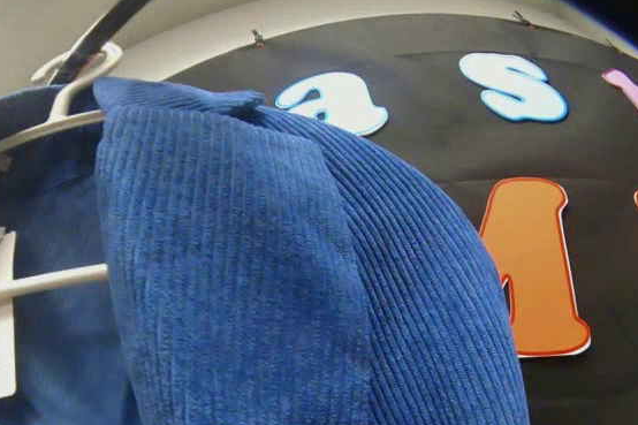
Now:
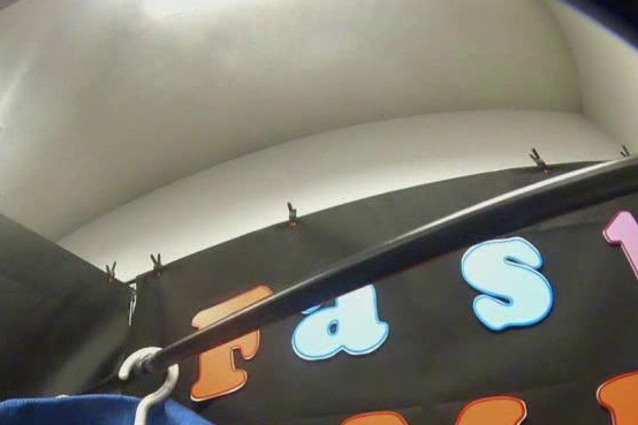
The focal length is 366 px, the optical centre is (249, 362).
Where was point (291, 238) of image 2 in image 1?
[263, 57]
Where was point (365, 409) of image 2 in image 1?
hidden
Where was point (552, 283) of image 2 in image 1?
[562, 94]
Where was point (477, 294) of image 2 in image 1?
[483, 89]
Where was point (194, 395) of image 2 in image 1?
hidden
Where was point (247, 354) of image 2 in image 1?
hidden
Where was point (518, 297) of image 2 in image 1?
[530, 98]
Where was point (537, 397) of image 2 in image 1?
[574, 186]
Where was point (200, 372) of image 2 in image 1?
hidden
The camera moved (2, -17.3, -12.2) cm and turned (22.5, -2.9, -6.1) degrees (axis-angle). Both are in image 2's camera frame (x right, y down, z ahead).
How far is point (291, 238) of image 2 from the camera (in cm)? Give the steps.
Same point in image 1: (263, 57)
Lens distortion: too large to triangulate
Depth by eye ≈ 101.0 cm
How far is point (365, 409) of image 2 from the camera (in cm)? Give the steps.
Same point in image 1: hidden, so can't triangulate
Depth by eye ≈ 68.4 cm
